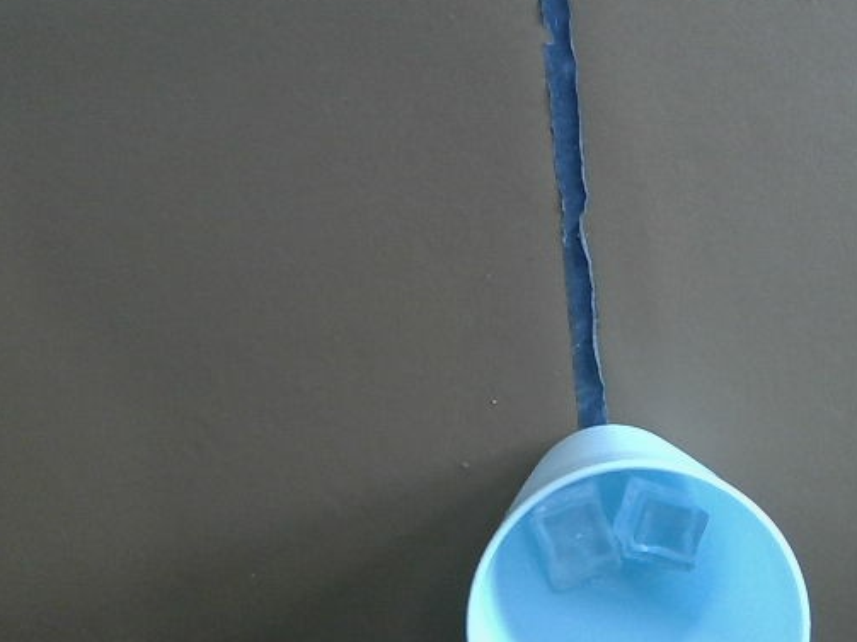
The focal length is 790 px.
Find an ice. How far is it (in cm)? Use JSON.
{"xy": [575, 532], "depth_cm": 24.8}
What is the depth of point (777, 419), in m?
0.26
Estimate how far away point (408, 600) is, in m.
0.26
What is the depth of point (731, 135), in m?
0.25
